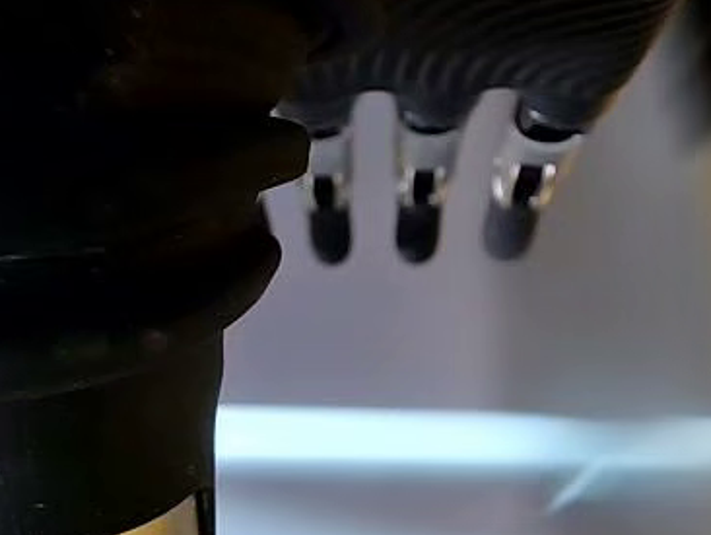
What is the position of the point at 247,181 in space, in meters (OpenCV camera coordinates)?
(-0.014, -0.011, 0.077)

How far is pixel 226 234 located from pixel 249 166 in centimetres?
1.2

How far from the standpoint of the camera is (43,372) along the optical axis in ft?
0.227

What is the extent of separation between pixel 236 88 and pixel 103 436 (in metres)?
0.056

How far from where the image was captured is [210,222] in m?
0.080

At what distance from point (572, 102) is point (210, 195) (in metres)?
0.075

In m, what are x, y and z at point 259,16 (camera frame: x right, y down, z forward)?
(-0.011, -0.028, 0.069)

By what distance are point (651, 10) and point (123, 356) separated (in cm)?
8.8

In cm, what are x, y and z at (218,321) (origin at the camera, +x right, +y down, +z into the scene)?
(-1.8, 0.7, 7.8)

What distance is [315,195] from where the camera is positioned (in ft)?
0.631

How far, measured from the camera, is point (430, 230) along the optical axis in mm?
233

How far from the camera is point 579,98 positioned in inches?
4.42

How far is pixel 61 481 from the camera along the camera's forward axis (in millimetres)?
89

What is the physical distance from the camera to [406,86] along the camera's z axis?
10.6cm

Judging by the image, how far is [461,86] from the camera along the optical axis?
0.105m

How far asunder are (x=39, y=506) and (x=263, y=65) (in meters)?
0.077

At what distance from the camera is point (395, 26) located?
8.9 centimetres
